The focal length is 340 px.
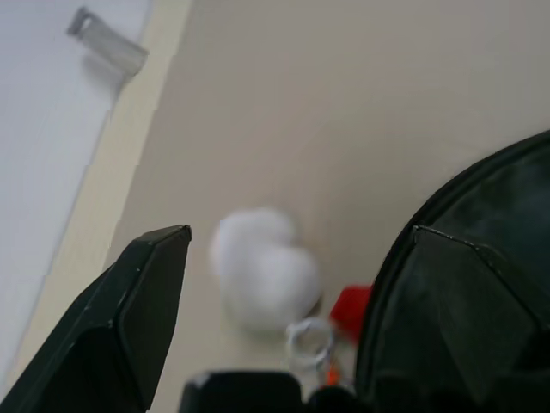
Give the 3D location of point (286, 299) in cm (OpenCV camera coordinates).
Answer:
(0.6, 4.9, 18.2)

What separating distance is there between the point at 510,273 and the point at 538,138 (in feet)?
0.33

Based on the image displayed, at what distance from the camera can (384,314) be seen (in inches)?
5.70

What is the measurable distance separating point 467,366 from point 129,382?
0.240 ft

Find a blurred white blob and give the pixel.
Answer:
(263, 272)

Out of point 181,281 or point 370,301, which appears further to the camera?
point 370,301

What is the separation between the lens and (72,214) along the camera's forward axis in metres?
0.54

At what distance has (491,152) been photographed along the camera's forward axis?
14.8 cm

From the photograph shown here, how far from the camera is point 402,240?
6.13 inches

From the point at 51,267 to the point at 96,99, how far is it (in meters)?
0.29

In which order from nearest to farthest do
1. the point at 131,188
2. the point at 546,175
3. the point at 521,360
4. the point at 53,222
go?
the point at 521,360
the point at 546,175
the point at 131,188
the point at 53,222

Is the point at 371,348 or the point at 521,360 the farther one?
the point at 371,348

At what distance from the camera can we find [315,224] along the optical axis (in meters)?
0.19

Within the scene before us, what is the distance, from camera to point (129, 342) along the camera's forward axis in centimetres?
6.1

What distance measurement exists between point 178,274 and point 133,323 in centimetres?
2.8

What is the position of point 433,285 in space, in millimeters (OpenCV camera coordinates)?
(44, 21, 93)

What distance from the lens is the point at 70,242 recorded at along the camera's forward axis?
0.49 metres

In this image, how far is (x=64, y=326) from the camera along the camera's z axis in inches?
2.33
